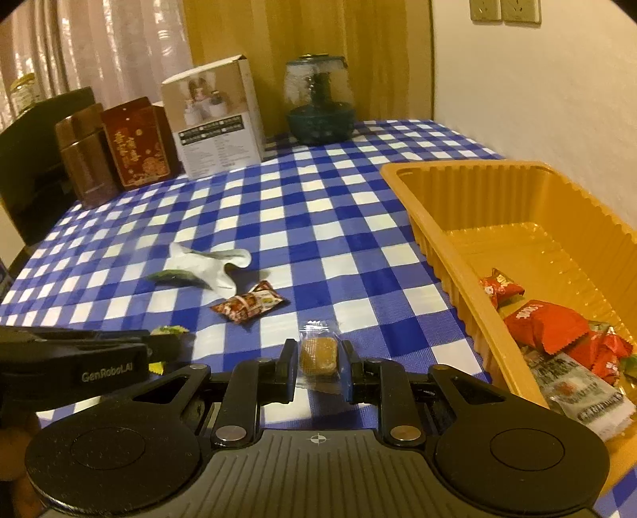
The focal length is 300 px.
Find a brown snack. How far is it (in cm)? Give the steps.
Pixel: (239, 308)
Edges: (243, 294), (254, 316)
Size in the image = √((254 - 243)² + (316 - 294)²) = 25 px
Physical size ≈ 1.8 cm
Depth = focal length · physical size / size in the image = 300 · 1.8 / 25 = 21.6 cm
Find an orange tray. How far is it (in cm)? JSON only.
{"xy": [518, 218], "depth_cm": 26.7}
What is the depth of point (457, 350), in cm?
17.7
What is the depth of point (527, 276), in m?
0.21
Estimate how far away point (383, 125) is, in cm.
56.9
